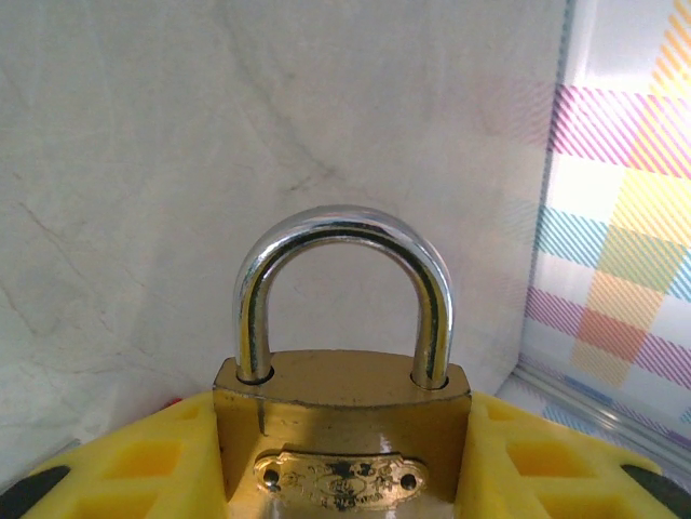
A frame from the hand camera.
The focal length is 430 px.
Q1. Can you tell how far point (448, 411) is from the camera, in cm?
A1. 7.8 centimeters

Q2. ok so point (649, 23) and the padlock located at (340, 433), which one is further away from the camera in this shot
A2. point (649, 23)

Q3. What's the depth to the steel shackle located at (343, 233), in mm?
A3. 74 millimeters

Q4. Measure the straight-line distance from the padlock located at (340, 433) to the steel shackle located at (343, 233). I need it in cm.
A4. 3.5 centimeters

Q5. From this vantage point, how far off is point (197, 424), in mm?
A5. 76 millimeters

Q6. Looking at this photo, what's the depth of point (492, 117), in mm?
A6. 376 millimeters

